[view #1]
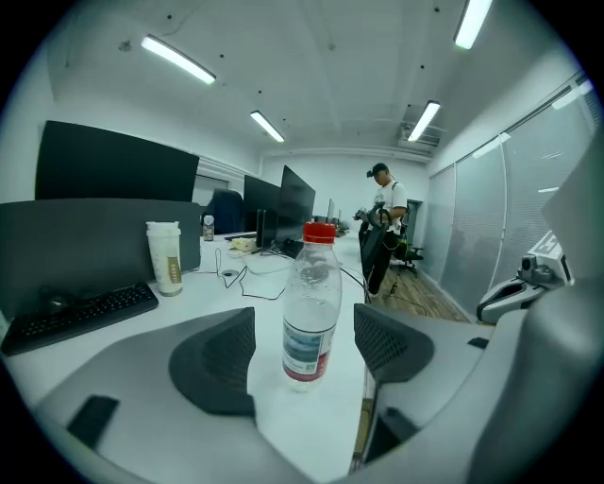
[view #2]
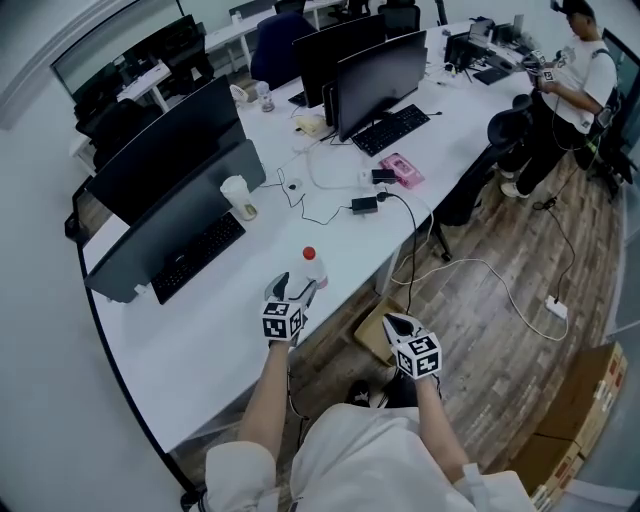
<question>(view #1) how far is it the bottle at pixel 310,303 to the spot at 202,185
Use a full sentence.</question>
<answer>Between the bottle at pixel 310,303 and the spot at 202,185, the distance is 3968 millimetres.</answer>
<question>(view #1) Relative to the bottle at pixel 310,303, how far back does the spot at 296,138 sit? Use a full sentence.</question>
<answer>Along the optical axis, the spot at 296,138 is offset behind the bottle at pixel 310,303 by 3594 millimetres.</answer>
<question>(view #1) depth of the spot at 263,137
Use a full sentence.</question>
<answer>From where the picture was taken, the spot at 263,137 is about 3514 millimetres away.</answer>
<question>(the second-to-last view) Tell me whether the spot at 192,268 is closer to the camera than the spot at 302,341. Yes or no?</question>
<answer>No.</answer>
